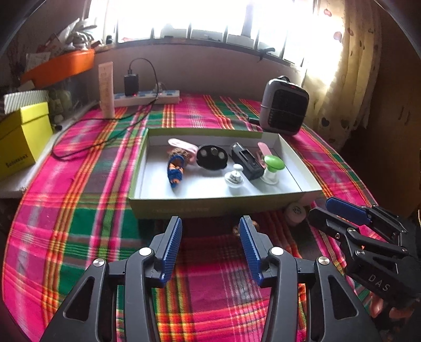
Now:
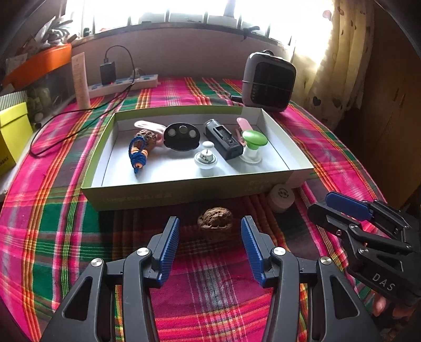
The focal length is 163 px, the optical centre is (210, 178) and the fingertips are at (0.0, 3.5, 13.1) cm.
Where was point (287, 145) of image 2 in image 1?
[300, 168]
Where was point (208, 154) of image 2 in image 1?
[237, 175]
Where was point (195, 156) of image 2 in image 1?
[225, 176]
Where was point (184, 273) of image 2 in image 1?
[219, 273]
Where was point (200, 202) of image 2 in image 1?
[230, 216]
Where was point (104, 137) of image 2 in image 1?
[141, 151]
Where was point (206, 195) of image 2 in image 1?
[236, 210]
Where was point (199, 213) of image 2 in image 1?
[229, 224]
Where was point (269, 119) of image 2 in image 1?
[284, 144]
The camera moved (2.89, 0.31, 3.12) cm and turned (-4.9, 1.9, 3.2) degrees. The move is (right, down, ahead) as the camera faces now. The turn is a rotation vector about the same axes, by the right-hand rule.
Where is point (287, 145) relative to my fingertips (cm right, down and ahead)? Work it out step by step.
Same point in image 1: (300, 168)
Lens distortion: too large to triangulate
Depth ≈ 20.5 cm
Right of the camera ≈ 10.7 cm
Down from the camera ≈ -4.7 cm
Offset = (right, down, depth) - fingertips = (10.7, -4.7, 20.5) - (0.0, 3.5, 13.1) = (10.7, -8.2, 7.4) cm
If I closed now, would that point be between the fingertips? no
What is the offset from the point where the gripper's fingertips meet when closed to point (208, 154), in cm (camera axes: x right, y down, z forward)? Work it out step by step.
Same point in image 1: (237, 175)
Lens distortion: small
With the camera's turn undone = (237, 175) rotated by (4.9, -1.9, -3.2) degrees = (231, 160)
Shift in x = 231 - 208 = 23 px
Pixels from centre = 231 - 210 = 21 px
Depth = (focal length · move right - pixels from centre · move ahead) / shift = (163 · 2.89 - 21 · 3.12) / 23 = (471.07 - 65.52) / 23 = 405.55 / 23 = 17.6 cm
Right of the camera = (x - centre x) · depth / focal length = (208 - 210) · 17.6 / 163 = -0.2 cm
Down from the camera = (y - centre y) · depth / focal length = (154 - 178) · 17.6 / 163 = -2.6 cm
Offset = (right, down, depth) - fingertips = (-0.2, -2.6, 17.6) - (0.0, 3.5, 13.1) = (-0.2, -6.1, 4.5) cm
If I closed now, would that point be between the fingertips? no
